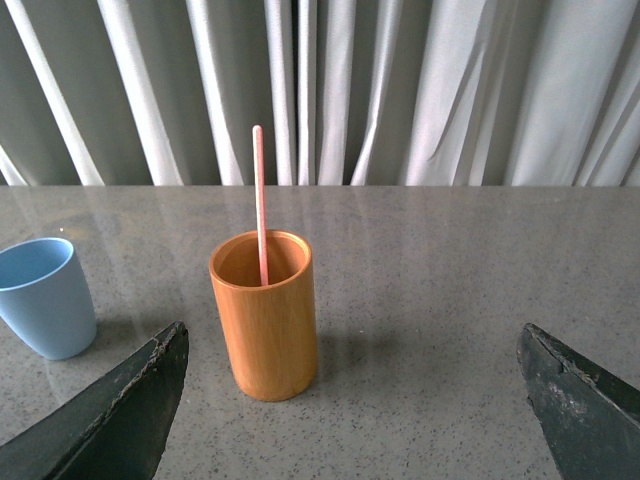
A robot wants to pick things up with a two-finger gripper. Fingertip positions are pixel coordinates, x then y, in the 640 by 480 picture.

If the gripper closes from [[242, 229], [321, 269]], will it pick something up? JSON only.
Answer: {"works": true}

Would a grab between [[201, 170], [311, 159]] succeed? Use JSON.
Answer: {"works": false, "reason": "off_balance"}

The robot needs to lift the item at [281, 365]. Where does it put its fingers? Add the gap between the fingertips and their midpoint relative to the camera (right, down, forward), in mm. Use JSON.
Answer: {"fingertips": [[207, 285], [317, 270]], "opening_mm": 90, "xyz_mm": [-46, 28, 327]}

